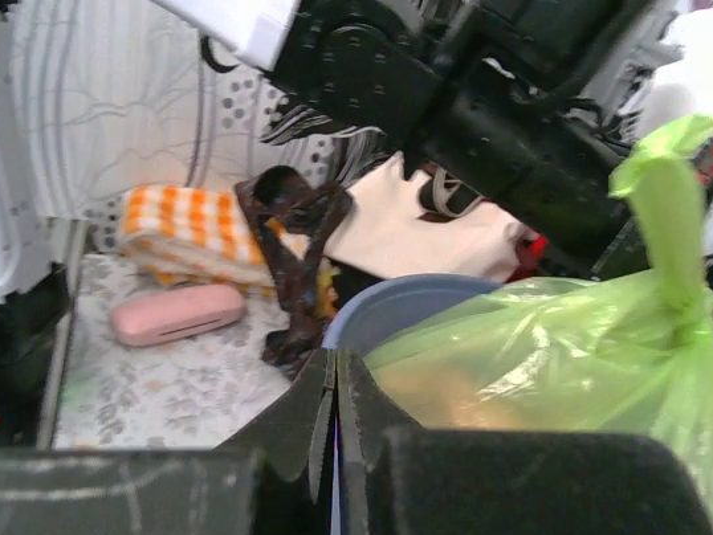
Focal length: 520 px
**Compare the depth of the spot at pixel (x=131, y=382) and the spot at pixel (x=623, y=82); which is closer to the camera?
1: the spot at pixel (x=623, y=82) 2: the spot at pixel (x=131, y=382)**
2

**Not the pixel distance, the real one: how far is the spot at pixel (x=361, y=17) from the spot at pixel (x=623, y=82)?
1: 18 centimetres 2: 73 centimetres 3: 36 centimetres**
2

**Pick the farther one: the spot at pixel (x=183, y=367) or the spot at pixel (x=516, y=158).
1: the spot at pixel (x=516, y=158) 2: the spot at pixel (x=183, y=367)**
2

**Checking: how far is the spot at pixel (x=119, y=43) from my camera right now?
1: 136 centimetres 2: 63 centimetres 3: 92 centimetres**
2

**Please tell me the depth of the spot at pixel (x=619, y=114) as seen from the camera.
1: 352 centimetres 2: 171 centimetres 3: 40 centimetres 4: 83 centimetres**
4

